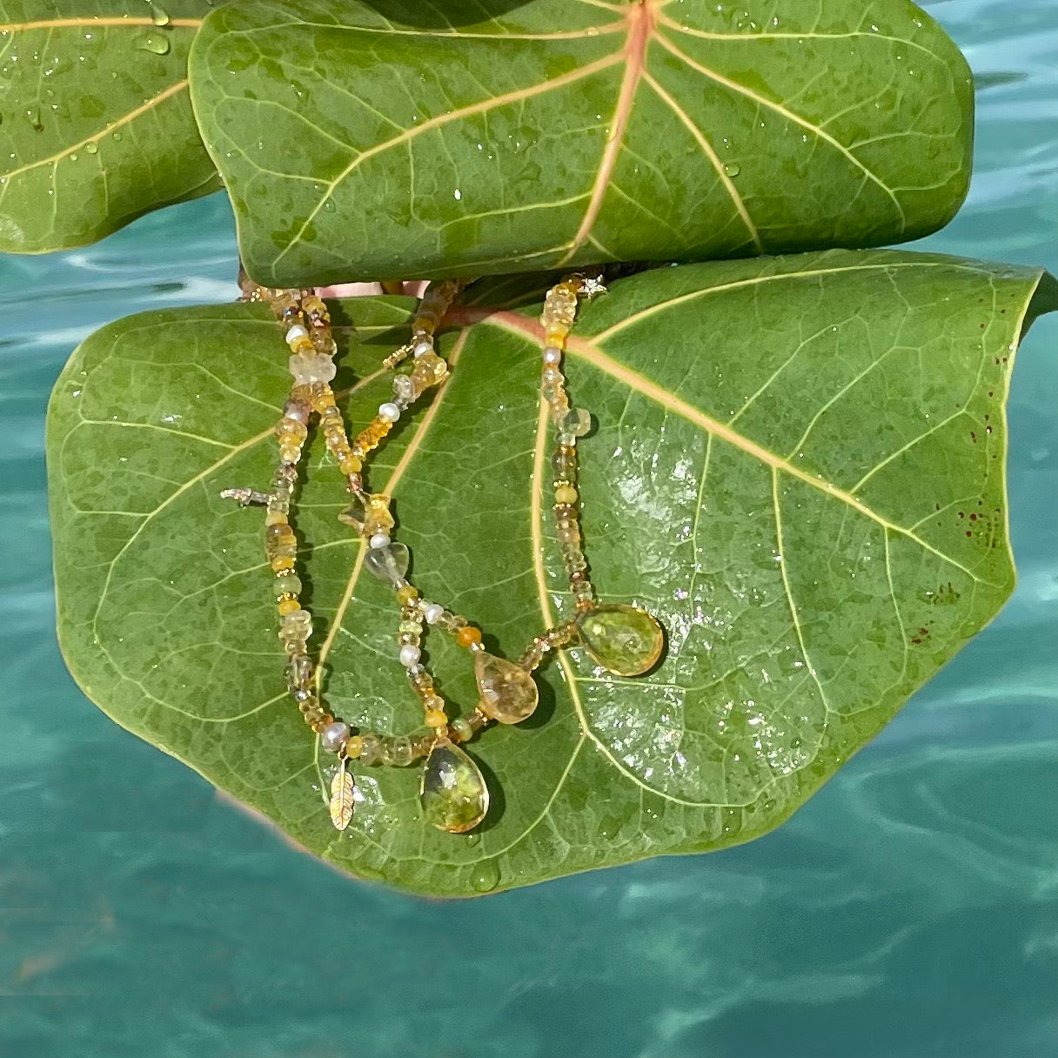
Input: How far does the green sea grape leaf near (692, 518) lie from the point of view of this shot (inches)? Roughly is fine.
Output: 15 in from the camera.
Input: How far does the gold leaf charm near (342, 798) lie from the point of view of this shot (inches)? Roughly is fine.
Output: 15 in from the camera.
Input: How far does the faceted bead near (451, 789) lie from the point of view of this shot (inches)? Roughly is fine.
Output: 14 in from the camera.
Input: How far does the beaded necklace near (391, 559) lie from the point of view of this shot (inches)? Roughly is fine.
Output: 15 in from the camera.
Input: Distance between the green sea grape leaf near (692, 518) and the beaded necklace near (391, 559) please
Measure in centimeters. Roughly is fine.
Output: Just about 6 cm.
